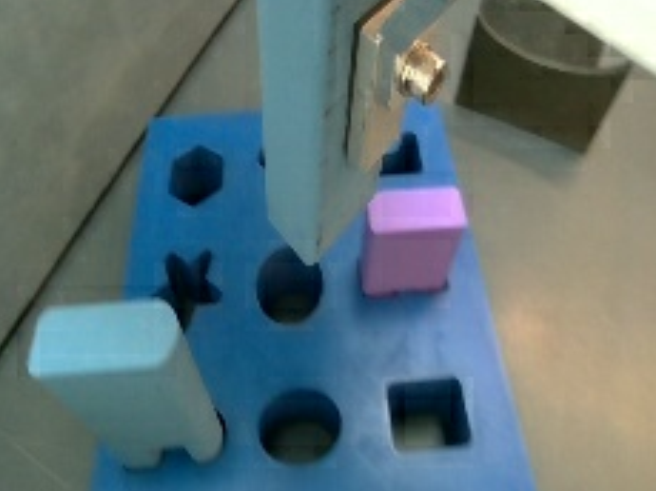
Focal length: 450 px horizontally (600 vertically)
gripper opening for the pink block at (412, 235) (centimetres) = 5.1
